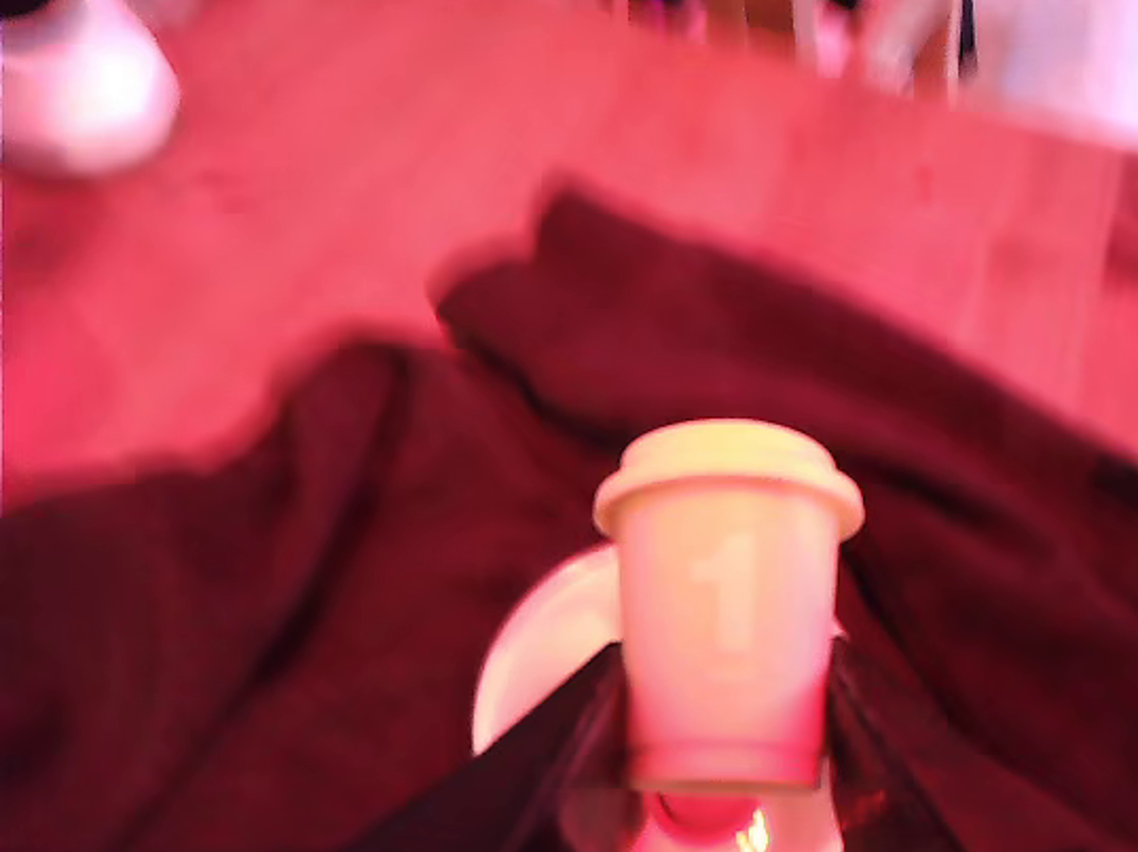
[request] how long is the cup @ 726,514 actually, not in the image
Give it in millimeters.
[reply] It's about 47 millimeters long.
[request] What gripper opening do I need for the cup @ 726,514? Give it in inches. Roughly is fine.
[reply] Just about 1 inch.
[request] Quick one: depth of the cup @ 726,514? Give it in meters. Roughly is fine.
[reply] Somewhere near 0.12 meters.
